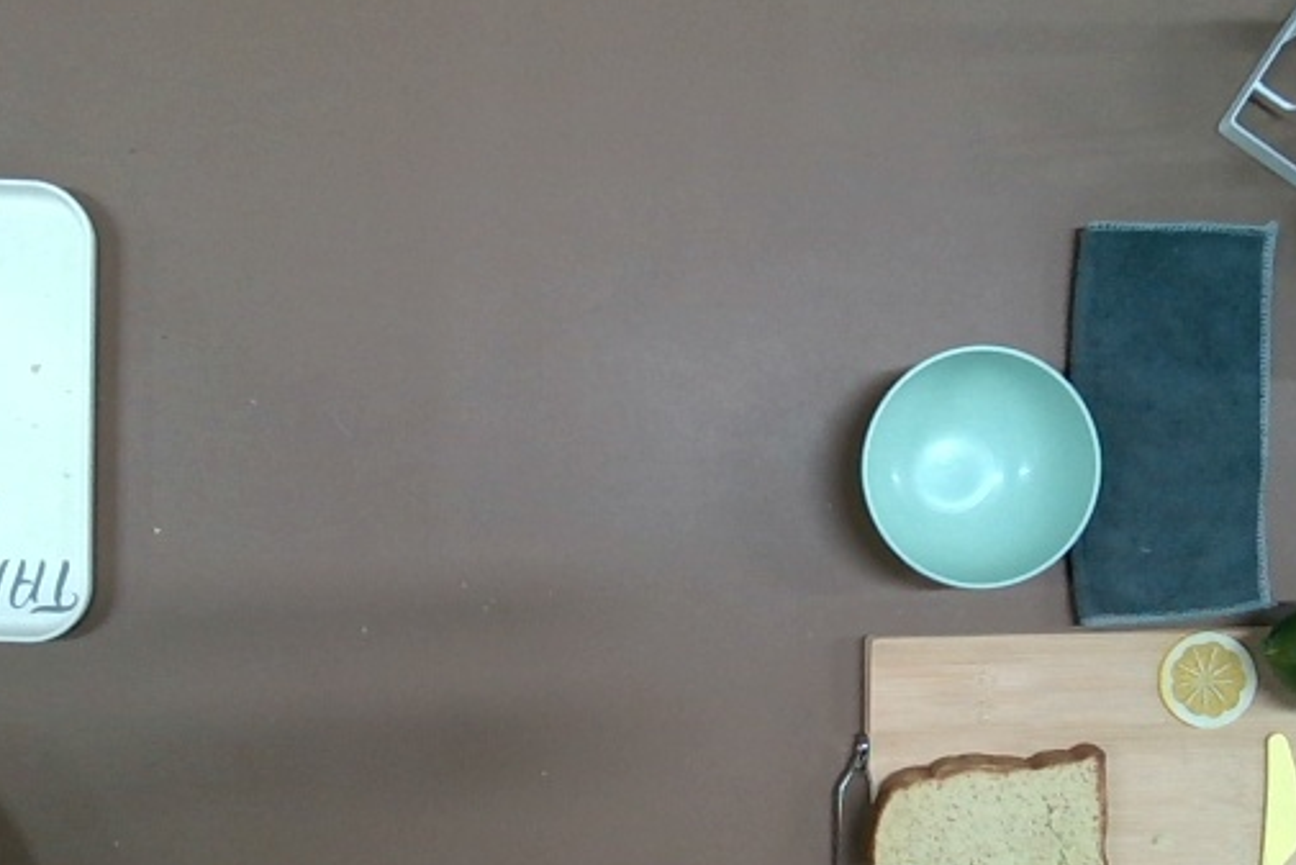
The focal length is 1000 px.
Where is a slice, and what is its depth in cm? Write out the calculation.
Location: (999, 830)
Edge pixels: (873, 853), (1103, 842)
Span in the image = √((1103 - 873)² + (853 - 842)²) = 230 px
Real span ≈ 13.6 cm
Distance from the camera = focal length × real span / span in the image = 1000 × 13.6 / 230 = 59.1 cm
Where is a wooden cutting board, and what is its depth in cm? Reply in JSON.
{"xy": [994, 691], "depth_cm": 59.1}
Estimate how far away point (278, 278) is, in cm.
57.9
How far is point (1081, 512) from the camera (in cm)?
54.9
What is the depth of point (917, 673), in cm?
58.9
